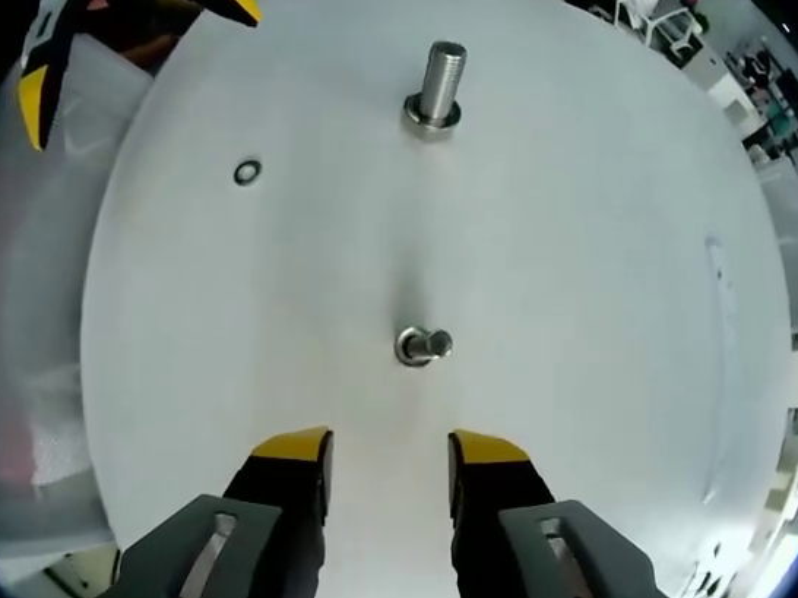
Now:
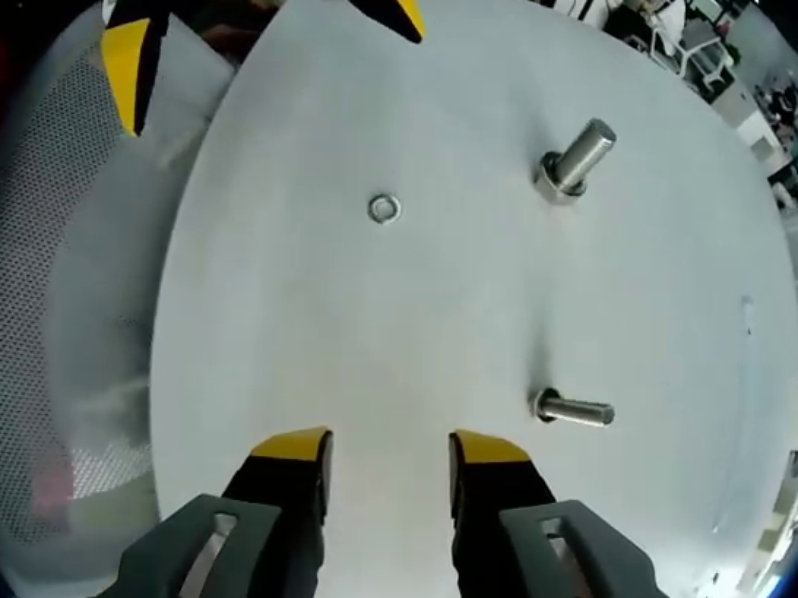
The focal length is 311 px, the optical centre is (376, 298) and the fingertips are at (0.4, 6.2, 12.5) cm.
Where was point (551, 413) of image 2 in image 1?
[421, 355]
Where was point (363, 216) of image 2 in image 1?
[229, 182]
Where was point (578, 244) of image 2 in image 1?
[455, 177]
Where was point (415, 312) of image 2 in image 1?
[272, 261]
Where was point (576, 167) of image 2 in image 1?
[438, 97]
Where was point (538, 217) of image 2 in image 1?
[406, 156]
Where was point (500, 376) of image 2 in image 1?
[361, 318]
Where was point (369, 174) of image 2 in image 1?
[240, 144]
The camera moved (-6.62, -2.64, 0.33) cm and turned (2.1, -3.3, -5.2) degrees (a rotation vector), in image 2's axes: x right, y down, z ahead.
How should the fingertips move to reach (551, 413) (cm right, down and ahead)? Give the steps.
Same point in image 1: (421, 355)
Lens distortion: too large to triangulate
Depth by eye ≈ 13.3 cm
Right of the camera ≈ 9.0 cm
Down from the camera ≈ 5.9 cm
From the fingertips = (right, down, depth) - fingertips = (9.0, 5.9, 13.3) - (0.4, 6.2, 12.5) = (8.6, -0.3, 0.8) cm
If I closed now, would that point be between the fingertips? no
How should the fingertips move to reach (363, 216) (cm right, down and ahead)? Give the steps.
Same point in image 1: (229, 182)
Lens distortion: too large to triangulate
Depth by eye ≈ 17.4 cm
Right of the camera = (x - centre x) · depth / focal length = (363 - 376) · 17.4 / 311 = -0.7 cm
Down from the camera = (y - centre y) · depth / focal length = (216 - 298) · 17.4 / 311 = -4.6 cm
From the fingertips = (right, down, depth) - fingertips = (-0.7, -4.6, 17.4) - (0.4, 6.2, 12.5) = (-1.1, -10.8, 4.9) cm
If I closed now, would that point be between the fingertips? no
